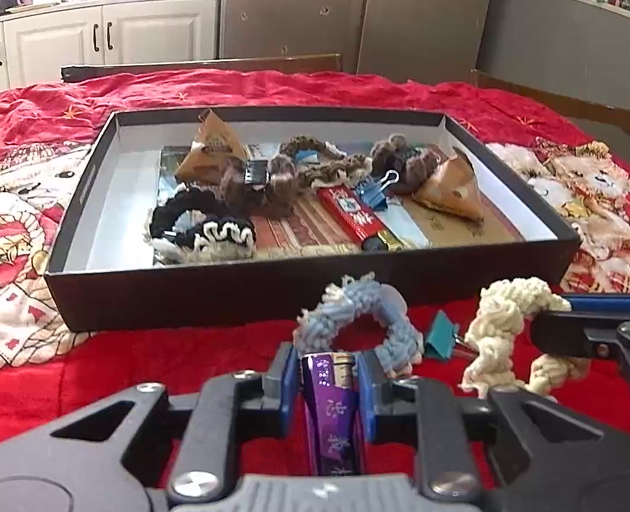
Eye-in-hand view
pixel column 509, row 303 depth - 16 centimeters
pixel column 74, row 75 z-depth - 57 centimeters
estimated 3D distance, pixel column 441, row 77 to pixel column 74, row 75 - 125 centimeters
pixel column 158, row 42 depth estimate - 148 centimeters
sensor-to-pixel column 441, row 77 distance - 144 centimeters
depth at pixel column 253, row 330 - 22 centimeters
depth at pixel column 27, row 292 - 22 centimeters
